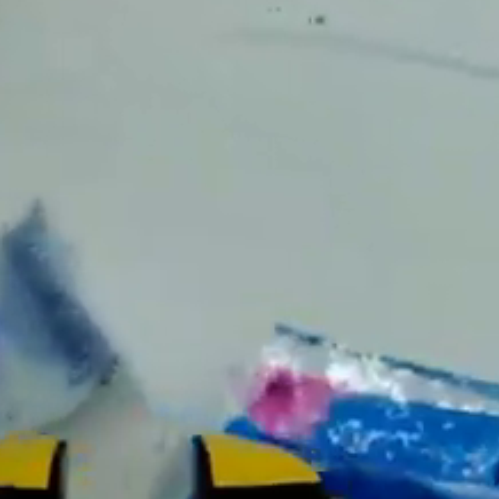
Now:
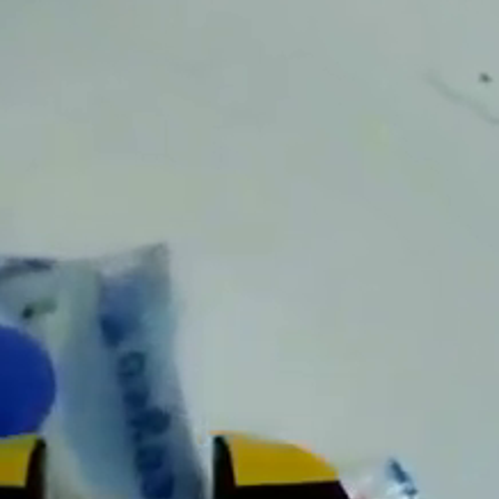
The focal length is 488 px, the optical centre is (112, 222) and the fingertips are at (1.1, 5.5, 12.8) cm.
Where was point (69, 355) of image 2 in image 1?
out of view
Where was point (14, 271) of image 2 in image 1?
out of view
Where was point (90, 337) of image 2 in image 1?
[10, 281]
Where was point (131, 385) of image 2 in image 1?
[45, 299]
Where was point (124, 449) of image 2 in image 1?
[50, 341]
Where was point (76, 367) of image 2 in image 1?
[5, 303]
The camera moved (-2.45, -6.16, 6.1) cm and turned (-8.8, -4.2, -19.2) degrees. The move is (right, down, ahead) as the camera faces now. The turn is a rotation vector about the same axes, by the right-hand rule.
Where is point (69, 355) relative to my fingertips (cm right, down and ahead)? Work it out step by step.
Match in image 1: out of view, so can't triangulate
Depth by eye ≈ 16.6 cm
Right of the camera ≈ -1.5 cm
Down from the camera ≈ 4.7 cm
From the fingertips = (right, down, depth) - fingertips = (-1.5, 4.7, 16.6) - (1.1, 5.5, 12.8) = (-2.6, -0.8, 3.8) cm
Would closing now pinch that exact spot? no
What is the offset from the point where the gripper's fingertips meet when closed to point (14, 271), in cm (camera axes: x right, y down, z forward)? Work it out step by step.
Match in image 1: out of view, so can't triangulate
Depth by eye ≈ 19.3 cm
Right of the camera = (x - centre x) × depth / focal length = (14 - 112) × 19.3 / 488 = -3.9 cm
Down from the camera = (y - centre y) × depth / focal length = (271 - 222) × 19.3 / 488 = 1.9 cm
From the fingertips = (right, down, depth) - fingertips = (-3.9, 1.9, 19.3) - (1.1, 5.5, 12.8) = (-5.0, -3.6, 6.5) cm
Would closing now pinch that exact spot? no
